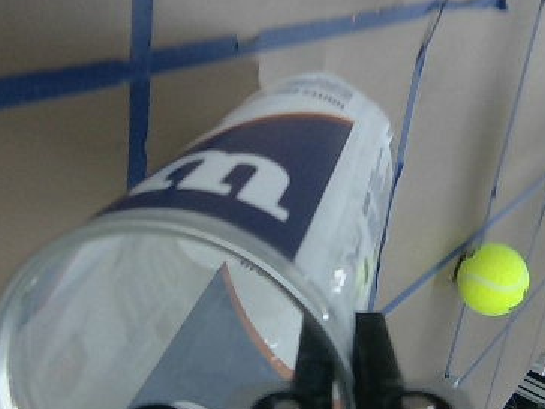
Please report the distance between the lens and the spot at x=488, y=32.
53 centimetres
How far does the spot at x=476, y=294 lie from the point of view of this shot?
67 centimetres
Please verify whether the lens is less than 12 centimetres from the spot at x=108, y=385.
No
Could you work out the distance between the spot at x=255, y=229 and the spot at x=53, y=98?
11 centimetres
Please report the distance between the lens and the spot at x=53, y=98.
23 centimetres
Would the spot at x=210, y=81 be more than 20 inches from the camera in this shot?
No
